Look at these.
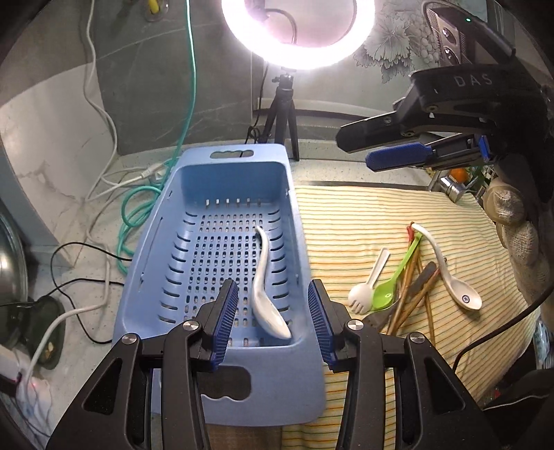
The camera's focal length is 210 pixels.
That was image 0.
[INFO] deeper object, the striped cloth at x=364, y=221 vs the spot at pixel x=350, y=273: The striped cloth at x=364, y=221
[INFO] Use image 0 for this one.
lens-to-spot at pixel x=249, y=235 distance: 0.306 metres
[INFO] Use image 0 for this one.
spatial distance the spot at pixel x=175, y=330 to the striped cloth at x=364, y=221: 0.291 metres
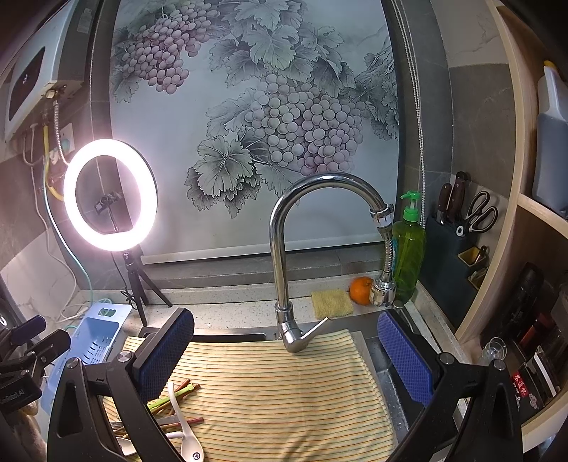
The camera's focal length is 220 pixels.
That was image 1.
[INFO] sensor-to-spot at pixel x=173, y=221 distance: 0.520 metres
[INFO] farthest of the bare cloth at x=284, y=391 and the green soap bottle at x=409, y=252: The green soap bottle
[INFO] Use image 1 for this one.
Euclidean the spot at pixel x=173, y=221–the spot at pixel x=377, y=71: 0.643 metres
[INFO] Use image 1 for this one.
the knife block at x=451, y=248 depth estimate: 0.395 metres
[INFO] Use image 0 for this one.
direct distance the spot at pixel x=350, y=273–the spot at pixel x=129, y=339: 0.232 metres
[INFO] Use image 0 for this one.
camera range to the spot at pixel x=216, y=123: 0.411 metres
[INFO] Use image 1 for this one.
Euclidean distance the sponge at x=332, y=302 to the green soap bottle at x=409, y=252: 0.213 metres
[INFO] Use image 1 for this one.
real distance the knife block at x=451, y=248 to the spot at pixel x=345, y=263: 0.272 metres
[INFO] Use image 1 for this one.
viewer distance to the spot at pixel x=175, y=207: 0.501 metres
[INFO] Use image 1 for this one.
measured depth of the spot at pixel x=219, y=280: 0.547 metres
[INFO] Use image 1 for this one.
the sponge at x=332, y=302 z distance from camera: 0.502 metres
